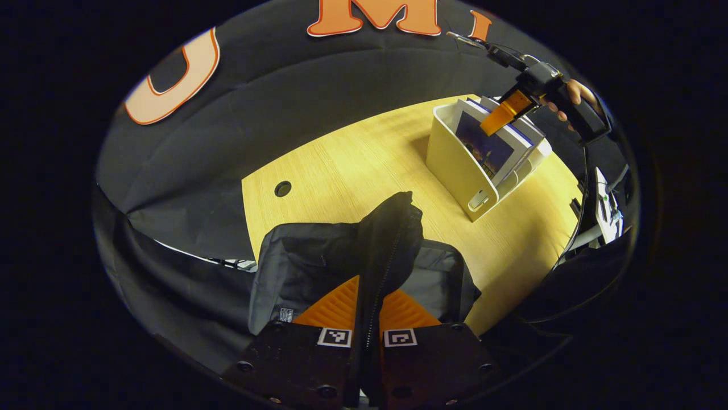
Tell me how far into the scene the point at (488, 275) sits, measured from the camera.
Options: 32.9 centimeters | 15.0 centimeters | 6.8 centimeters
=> 32.9 centimeters
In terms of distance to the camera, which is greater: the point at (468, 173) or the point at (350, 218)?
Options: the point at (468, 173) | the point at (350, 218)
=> the point at (350, 218)
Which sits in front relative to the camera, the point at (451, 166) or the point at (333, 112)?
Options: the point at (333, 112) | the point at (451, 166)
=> the point at (451, 166)
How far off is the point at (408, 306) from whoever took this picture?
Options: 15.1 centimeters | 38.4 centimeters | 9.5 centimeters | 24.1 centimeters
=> 9.5 centimeters
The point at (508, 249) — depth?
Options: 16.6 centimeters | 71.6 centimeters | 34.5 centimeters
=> 34.5 centimeters
